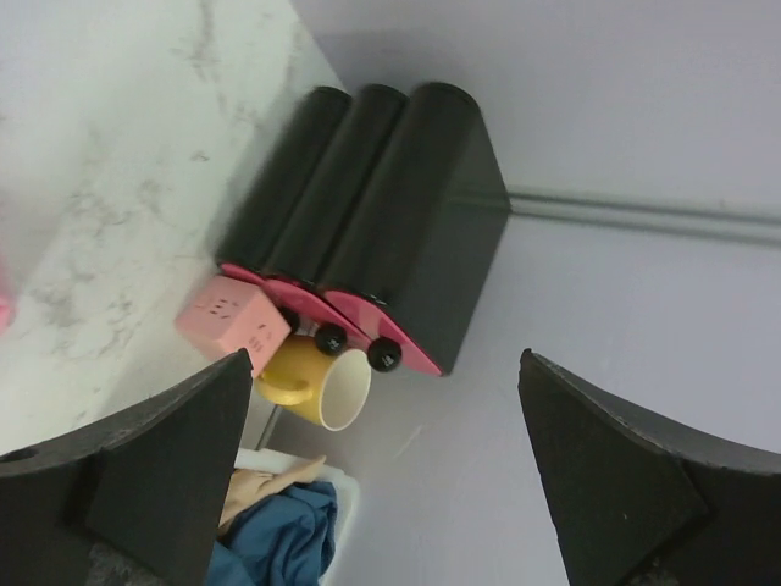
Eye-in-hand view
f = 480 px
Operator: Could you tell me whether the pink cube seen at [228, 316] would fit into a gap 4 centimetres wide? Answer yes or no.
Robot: No.
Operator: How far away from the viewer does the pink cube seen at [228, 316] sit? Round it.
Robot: 38 centimetres.
